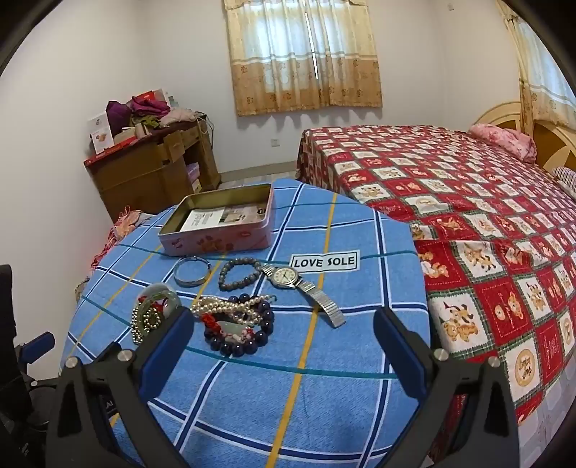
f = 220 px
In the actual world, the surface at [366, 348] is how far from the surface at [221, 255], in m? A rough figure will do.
0.26 m
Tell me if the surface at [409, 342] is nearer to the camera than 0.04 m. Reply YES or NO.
NO
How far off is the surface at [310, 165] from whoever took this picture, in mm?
1201 mm
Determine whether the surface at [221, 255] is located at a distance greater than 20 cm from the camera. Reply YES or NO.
YES
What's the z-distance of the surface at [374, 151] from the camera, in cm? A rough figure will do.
72 cm
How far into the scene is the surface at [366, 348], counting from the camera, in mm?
183 mm
